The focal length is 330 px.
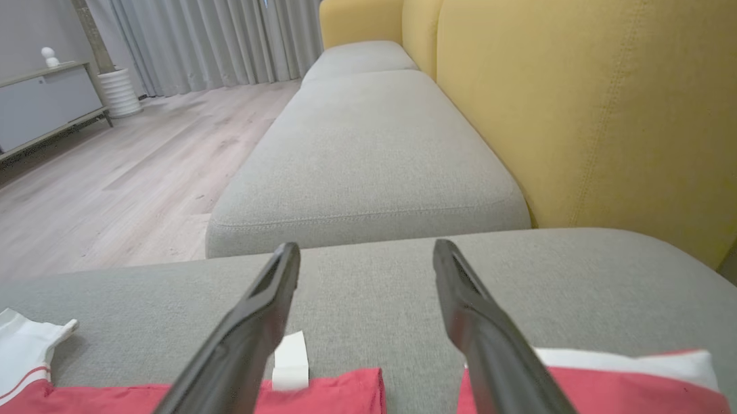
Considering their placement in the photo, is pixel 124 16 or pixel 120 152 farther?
pixel 124 16

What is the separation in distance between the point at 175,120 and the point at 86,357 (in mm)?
2708

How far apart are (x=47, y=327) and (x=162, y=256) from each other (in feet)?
2.690

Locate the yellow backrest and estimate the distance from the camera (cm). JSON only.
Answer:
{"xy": [604, 90], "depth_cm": 41.4}

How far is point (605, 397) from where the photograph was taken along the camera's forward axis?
7.18 inches

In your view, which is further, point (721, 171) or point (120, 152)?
point (120, 152)

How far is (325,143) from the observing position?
2.313 ft

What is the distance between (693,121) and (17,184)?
2.689m

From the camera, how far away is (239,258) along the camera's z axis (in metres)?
0.433

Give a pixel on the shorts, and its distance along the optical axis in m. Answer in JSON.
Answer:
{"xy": [604, 394], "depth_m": 0.185}

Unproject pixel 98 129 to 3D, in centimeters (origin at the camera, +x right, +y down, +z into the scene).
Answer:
(-212.9, -61.3, 255.6)

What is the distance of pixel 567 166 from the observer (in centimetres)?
48.6

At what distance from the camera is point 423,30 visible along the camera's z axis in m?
1.521

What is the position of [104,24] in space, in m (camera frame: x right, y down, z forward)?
(-2.386, -1.654, 2.943)

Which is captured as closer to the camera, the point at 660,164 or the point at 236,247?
the point at 660,164

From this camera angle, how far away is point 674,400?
0.174 m

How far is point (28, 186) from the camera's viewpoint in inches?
66.32

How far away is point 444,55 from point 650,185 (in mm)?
971

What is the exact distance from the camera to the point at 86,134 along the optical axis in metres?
2.448
